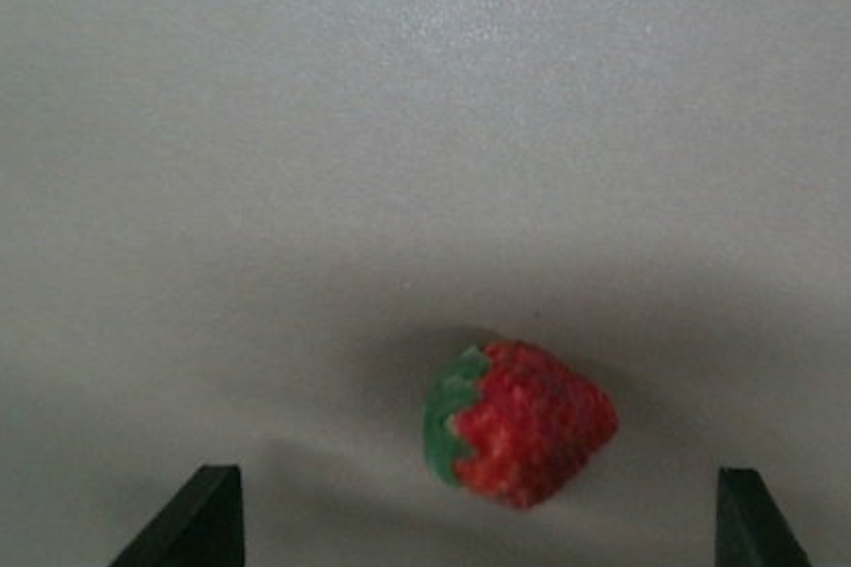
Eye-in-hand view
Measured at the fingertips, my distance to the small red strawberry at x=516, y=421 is 1.0 inches.
